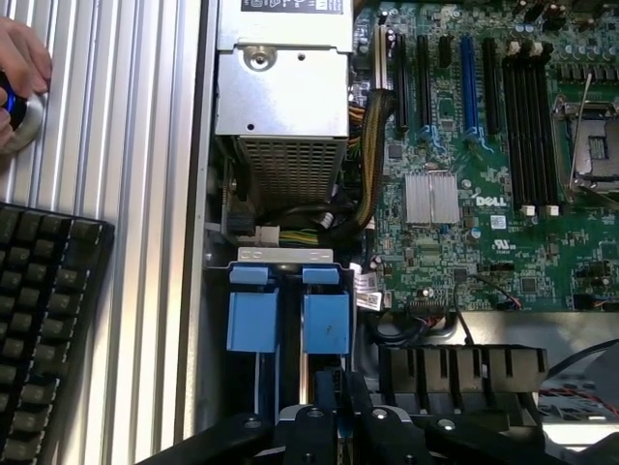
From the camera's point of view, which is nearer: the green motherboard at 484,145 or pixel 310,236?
pixel 310,236
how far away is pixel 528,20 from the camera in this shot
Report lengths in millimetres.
352 mm
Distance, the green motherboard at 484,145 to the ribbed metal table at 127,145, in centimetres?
32.2 cm
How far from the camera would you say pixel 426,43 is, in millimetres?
347 mm
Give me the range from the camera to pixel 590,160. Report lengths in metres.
0.331 m
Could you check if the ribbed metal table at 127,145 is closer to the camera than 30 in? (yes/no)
yes
